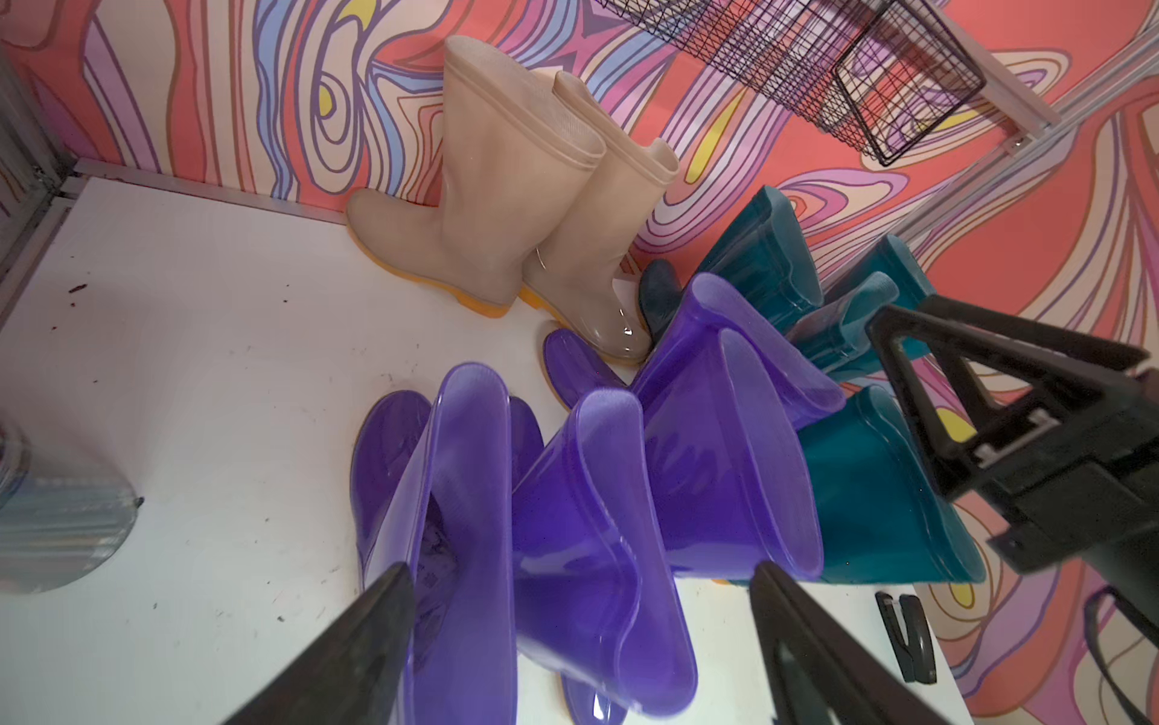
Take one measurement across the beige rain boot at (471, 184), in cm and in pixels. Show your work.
True size ≈ 27.3 cm
Endpoints: (414, 280), (535, 80)
Apparent size = √((535 - 414)² + (280 - 80)²) = 234 px
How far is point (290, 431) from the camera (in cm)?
40.0
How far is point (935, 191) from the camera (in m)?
0.706
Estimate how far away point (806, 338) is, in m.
0.446
